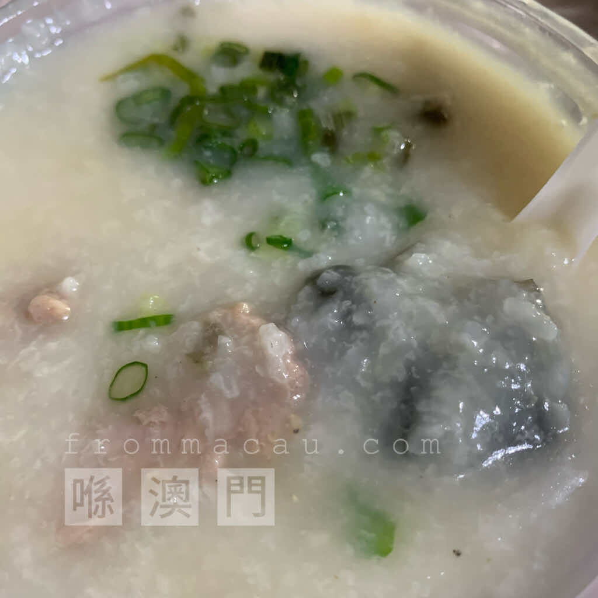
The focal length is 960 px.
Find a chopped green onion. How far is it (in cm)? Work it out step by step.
Location: (168, 65)
Edge pixels: (104, 75), (202, 77)
Size in pixels = √((202 − 104)² + (77 − 75)²) = 98 px
Physical size ≈ 1.9 cm
Depth = focal length × physical size ÷ size in pixels = 960 × 1.9 ÷ 98 = 18.6 cm
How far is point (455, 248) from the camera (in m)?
0.162
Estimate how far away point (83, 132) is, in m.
0.178
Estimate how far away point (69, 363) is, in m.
0.152
